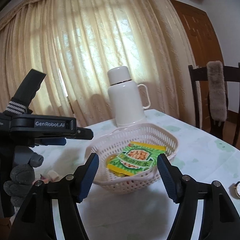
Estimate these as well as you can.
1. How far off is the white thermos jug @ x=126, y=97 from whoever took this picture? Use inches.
15.9 in
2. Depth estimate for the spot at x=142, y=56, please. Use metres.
0.931 m
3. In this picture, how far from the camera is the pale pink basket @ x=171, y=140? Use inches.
7.5 in
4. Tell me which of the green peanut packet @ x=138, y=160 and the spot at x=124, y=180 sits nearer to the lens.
the spot at x=124, y=180
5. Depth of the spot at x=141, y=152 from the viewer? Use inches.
8.5 in
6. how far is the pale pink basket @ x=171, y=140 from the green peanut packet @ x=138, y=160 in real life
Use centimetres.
7.2 cm
